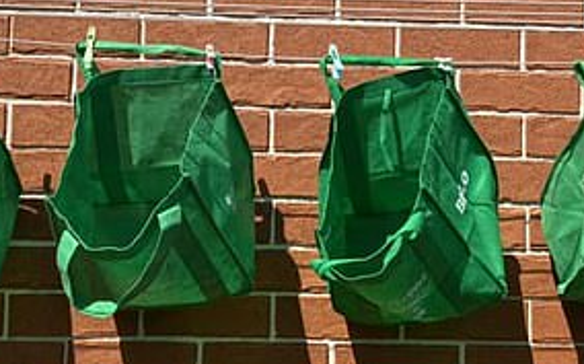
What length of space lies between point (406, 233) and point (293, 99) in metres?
0.49

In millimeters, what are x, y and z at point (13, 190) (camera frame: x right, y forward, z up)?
(-502, 2383, -15)

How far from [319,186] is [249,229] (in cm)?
16

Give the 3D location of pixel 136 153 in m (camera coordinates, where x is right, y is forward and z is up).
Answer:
(-0.28, 2.39, 0.05)

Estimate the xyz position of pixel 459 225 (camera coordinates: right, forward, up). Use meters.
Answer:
(0.29, 2.30, -0.08)

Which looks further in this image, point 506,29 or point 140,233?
point 506,29

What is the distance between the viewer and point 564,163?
2411mm

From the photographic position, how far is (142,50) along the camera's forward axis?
7.97ft

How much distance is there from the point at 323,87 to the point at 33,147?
1.88 feet

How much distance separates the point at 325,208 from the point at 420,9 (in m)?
0.48

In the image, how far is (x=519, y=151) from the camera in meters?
2.59

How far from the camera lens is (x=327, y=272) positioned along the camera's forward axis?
223cm

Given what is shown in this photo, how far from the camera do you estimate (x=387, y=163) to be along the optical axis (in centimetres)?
240

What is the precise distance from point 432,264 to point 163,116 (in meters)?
0.55

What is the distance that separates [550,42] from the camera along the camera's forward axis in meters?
2.62

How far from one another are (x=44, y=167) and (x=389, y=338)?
0.74m

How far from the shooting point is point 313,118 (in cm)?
258

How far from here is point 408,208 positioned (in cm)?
241

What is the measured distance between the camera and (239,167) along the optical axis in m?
2.34
